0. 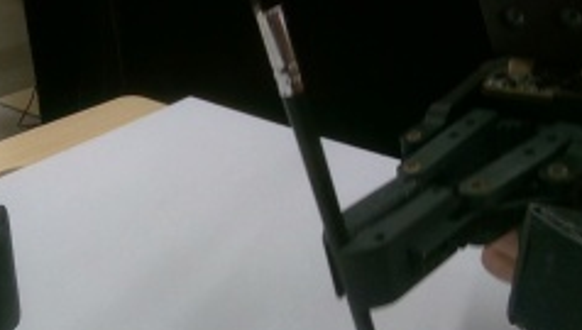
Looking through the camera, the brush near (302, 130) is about 13.7 cm away.
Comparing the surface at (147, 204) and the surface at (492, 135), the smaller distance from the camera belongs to the surface at (492, 135).
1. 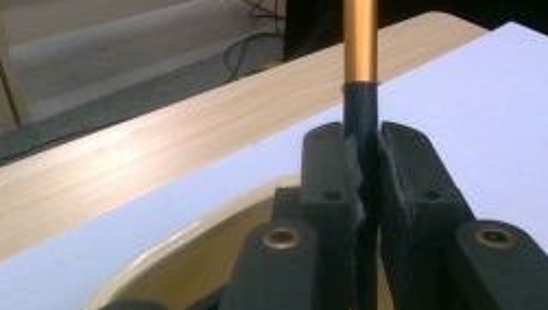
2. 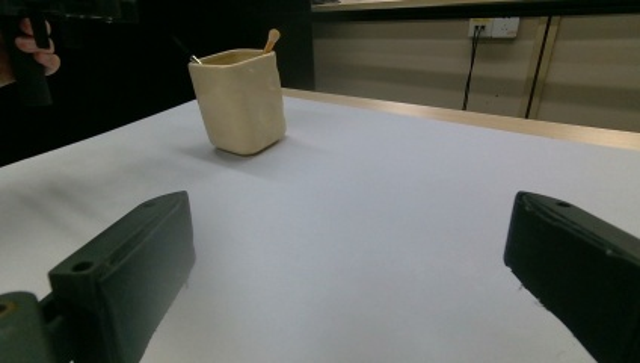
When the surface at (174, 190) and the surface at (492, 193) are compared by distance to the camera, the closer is the surface at (492, 193).
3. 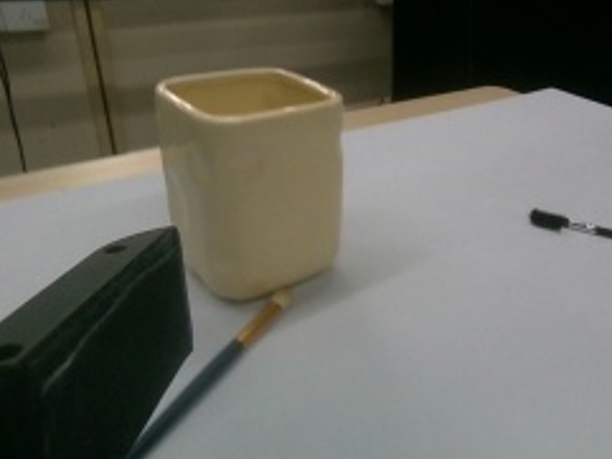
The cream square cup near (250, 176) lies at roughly 27.7 cm from the camera.
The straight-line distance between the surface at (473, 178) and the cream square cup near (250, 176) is 25.4 cm.
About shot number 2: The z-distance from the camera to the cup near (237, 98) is 35.9 cm.
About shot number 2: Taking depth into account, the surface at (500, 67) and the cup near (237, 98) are 130.7 cm apart.
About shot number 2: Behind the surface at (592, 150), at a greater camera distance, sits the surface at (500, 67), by 97.9 cm.
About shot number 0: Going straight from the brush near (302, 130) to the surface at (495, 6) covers 9.9 cm.
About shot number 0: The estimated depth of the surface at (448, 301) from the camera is 37.3 cm.
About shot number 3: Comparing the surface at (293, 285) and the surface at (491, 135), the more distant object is the surface at (491, 135).
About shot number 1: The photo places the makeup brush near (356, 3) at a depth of 8.8 cm.
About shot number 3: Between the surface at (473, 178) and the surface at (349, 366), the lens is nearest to the surface at (349, 366).
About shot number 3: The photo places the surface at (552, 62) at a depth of 129.3 cm.
